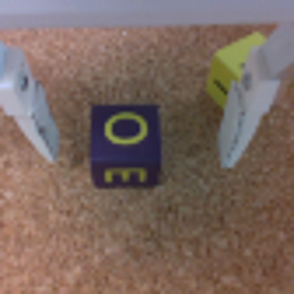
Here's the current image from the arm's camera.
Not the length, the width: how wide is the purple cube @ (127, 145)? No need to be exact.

3 centimetres.

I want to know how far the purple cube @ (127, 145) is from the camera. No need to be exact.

18 centimetres.

